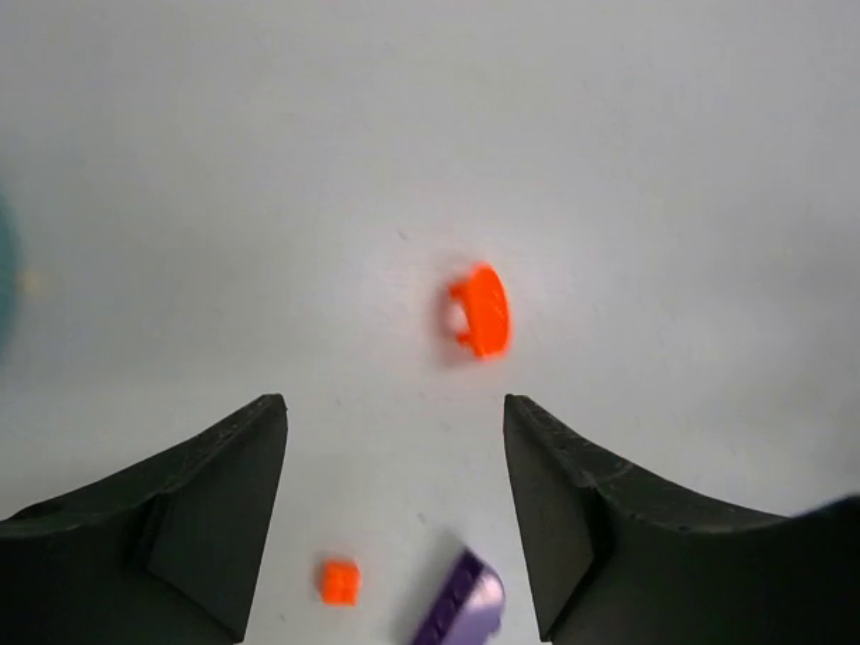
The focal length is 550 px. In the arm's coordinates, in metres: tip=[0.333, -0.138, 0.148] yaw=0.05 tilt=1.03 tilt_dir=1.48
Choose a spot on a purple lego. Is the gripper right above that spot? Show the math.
Purple lego: pixel (459, 624)
Where the gripper would land: (339, 410)
Error right in the image ≈ 0.054 m
Error up in the image ≈ -0.100 m
Image right, in the arm's axes = (cos(yaw), sin(yaw)) = (cos(0.05), sin(0.05)) = (0.999, 0.050)
Image up, in the arm's axes = (-sin(yaw), cos(yaw)) = (-0.050, 0.999)
Move = error right · image right + error up · image up = 0.054 · (0.999, 0.050) + (-0.100) · (-0.050, 0.999) = (0.059, -0.097) m
Goal = tip + move = (0.333, -0.138) + (0.059, -0.097) = (0.392, -0.235) m
Length of the move = √(0.059² + (-0.097)²) = 0.114 m
Lined up (within 0.02 m)? 0.114 ≥ 0.02, so no
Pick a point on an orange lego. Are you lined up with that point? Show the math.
Orange lego: pixel (479, 292)
Where the gripper would land: (339, 410)
Error right in the image ≈ 0.067 m
Error up in the image ≈ 0.058 m
Image right, in the arm's axes = (cos(yaw), sin(yaw)) = (cos(0.05), sin(0.05)) = (0.999, 0.050)
Image up, in the arm's axes = (-sin(yaw), cos(yaw)) = (-0.050, 0.999)
Move = error right · image right + error up · image up = 0.067 · (0.999, 0.050) + 0.058 · (-0.050, 0.999) = (0.064, 0.061) m
Goal = tip + move = (0.333, -0.138) + (0.064, 0.061) = (0.397, -0.077) m
Length of the move = √(0.064² + 0.061²) = 0.088 m
Lined up (within 0.02 m)? 0.088 ≥ 0.02, so no
